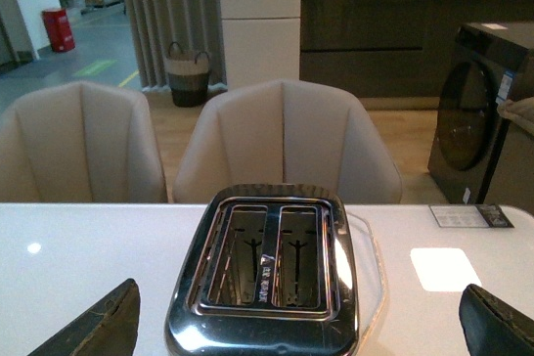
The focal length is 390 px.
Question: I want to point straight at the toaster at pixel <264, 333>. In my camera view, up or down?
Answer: down

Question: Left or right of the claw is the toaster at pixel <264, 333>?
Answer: left

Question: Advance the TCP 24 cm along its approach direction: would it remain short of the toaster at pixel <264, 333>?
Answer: no

